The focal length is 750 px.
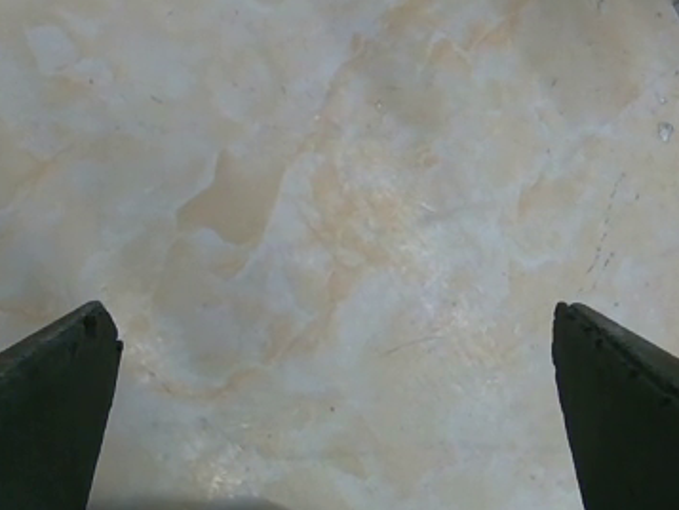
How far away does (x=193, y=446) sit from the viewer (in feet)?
0.827

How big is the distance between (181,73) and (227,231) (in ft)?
0.190

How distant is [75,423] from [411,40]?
21.4 centimetres

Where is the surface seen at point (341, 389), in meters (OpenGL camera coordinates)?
(0.001, -0.048, -0.272)

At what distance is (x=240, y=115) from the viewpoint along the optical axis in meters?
0.265

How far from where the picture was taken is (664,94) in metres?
0.336

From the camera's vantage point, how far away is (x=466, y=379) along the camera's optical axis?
29.0 cm

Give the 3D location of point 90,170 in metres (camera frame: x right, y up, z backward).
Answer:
(-0.083, 0.028, -0.245)

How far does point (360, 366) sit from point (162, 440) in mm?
75

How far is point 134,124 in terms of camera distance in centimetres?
25.1

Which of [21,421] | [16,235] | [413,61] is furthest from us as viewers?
[413,61]

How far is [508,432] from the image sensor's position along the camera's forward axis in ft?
0.968

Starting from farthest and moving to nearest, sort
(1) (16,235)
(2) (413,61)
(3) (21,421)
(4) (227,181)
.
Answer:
(2) (413,61), (4) (227,181), (1) (16,235), (3) (21,421)

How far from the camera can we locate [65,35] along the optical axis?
24.5 centimetres

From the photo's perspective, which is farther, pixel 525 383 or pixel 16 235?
pixel 525 383

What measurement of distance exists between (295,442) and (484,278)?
97 mm

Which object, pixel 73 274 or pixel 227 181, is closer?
pixel 73 274

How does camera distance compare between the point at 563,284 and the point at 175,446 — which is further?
the point at 563,284

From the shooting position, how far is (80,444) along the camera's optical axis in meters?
0.129

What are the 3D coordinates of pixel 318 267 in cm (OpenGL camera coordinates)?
(-0.8, -0.4, -27.2)

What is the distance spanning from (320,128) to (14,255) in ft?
0.377

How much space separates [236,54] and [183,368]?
0.370ft

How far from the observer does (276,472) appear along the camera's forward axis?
10.30 inches
